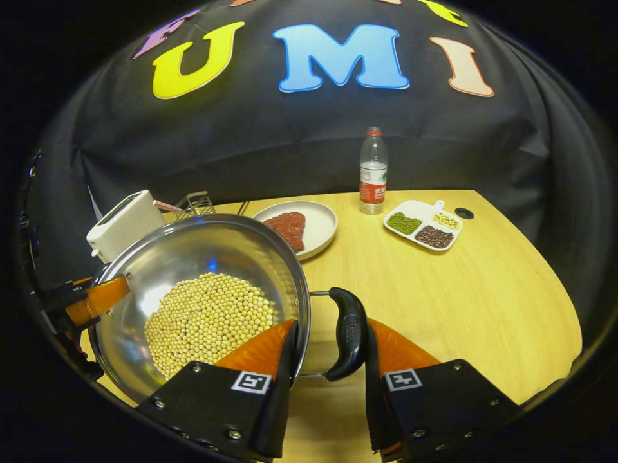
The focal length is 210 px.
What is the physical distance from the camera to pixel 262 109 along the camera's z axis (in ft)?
1.426

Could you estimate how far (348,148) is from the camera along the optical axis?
0.494 meters

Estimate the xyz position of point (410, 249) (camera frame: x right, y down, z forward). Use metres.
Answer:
(0.195, 0.038, 0.361)

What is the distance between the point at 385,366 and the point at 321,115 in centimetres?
54.8

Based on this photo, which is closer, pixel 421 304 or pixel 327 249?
pixel 421 304

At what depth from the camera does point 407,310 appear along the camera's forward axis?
10.13 inches

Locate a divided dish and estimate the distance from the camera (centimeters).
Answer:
(425, 226), 39.2 centimeters

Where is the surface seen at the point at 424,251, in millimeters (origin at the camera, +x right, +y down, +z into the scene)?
(221, 42, 350)

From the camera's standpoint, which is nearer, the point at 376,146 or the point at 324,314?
the point at 324,314

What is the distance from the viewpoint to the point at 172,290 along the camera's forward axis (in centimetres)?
21.7

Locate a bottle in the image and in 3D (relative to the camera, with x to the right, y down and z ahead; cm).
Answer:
[373,170], at (13.5, -14.8, 40.8)

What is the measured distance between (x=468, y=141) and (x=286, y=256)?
0.623 metres

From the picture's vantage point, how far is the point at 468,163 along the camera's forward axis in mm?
454

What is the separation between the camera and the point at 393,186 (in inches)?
21.43

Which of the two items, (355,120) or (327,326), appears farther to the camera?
(355,120)

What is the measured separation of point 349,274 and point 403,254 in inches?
4.48

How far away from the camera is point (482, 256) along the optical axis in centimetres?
30.4

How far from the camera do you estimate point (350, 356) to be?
0.304 feet

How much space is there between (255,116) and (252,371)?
0.568m
